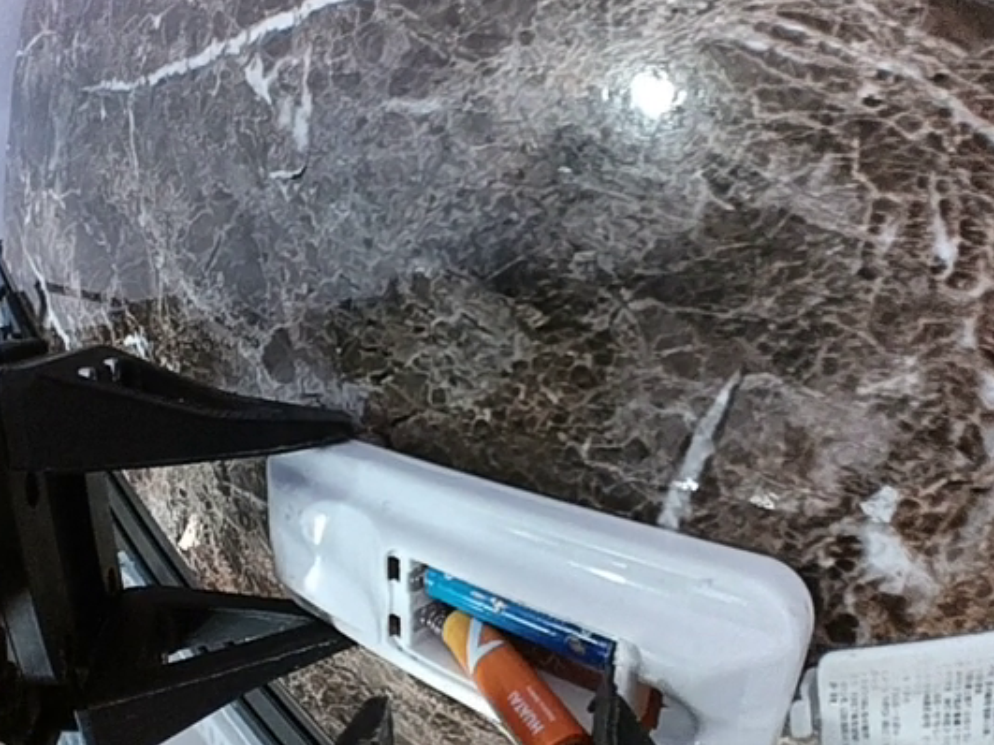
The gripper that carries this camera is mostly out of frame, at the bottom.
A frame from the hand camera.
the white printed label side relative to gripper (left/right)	Right
